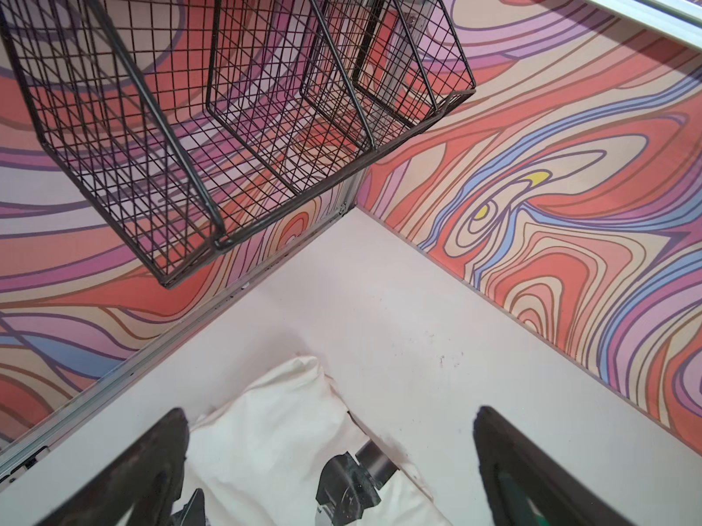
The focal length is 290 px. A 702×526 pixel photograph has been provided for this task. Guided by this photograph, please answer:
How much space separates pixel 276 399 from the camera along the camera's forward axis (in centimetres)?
33.0

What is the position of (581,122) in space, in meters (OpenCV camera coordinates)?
(0.357, -0.205, 0.486)

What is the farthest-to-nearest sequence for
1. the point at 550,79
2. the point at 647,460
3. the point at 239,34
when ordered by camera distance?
1. the point at 647,460
2. the point at 550,79
3. the point at 239,34

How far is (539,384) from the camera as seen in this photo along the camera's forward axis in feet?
1.811

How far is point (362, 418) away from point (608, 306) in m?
0.510

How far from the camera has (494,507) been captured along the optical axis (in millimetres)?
87

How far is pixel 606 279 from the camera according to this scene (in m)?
0.567

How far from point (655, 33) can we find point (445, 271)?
457mm

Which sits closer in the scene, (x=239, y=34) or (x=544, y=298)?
(x=239, y=34)

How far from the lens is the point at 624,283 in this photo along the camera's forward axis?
1.824ft

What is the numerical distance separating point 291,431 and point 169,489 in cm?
26.6

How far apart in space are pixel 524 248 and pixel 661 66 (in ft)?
0.973

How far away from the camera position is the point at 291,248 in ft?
1.986

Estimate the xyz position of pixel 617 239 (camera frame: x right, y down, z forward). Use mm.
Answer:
(448, -38, 533)

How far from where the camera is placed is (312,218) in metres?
0.665

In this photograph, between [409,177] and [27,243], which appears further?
[409,177]

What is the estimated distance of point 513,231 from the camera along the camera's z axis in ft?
1.983

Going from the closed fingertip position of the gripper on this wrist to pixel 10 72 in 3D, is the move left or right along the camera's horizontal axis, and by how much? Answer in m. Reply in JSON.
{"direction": "left", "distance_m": 0.188}

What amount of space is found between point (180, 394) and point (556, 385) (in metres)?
0.620

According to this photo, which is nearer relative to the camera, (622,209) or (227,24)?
(227,24)

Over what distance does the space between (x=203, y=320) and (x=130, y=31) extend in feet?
1.082

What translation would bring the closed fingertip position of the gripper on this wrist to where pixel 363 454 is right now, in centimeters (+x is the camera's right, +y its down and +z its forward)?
(2.1, 14.7, 23.5)

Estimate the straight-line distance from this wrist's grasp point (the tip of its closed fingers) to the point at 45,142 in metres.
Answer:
0.223

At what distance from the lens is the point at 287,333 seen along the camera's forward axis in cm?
43.9

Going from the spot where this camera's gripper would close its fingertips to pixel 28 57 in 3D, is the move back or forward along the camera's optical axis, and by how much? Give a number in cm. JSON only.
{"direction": "forward", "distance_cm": 4.8}

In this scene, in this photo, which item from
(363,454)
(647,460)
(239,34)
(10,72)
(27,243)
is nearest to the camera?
(10,72)

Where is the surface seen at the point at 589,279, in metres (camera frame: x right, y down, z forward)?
(0.437, 0.028, 0.580)
